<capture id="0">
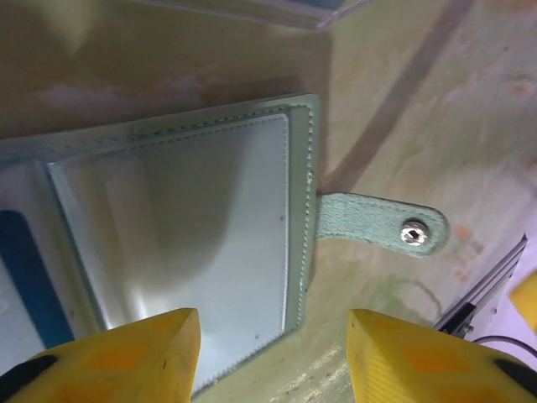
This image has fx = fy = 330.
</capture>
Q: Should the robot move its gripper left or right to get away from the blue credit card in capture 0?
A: right
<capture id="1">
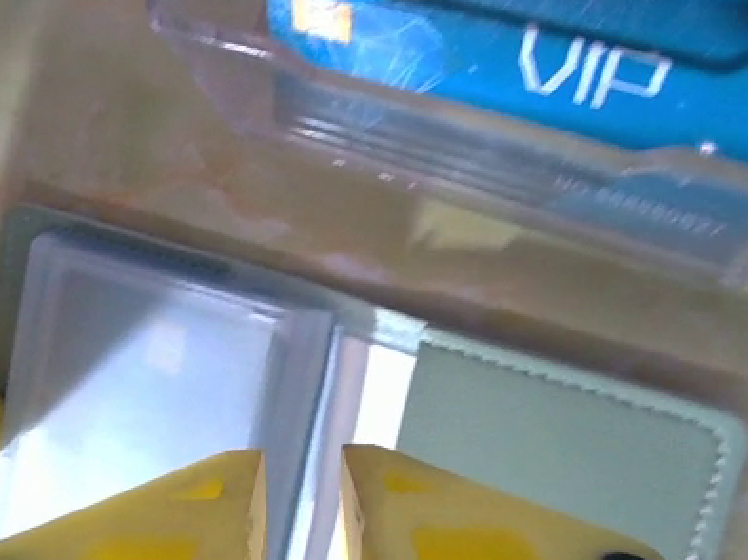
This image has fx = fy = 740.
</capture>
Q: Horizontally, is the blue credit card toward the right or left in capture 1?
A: right
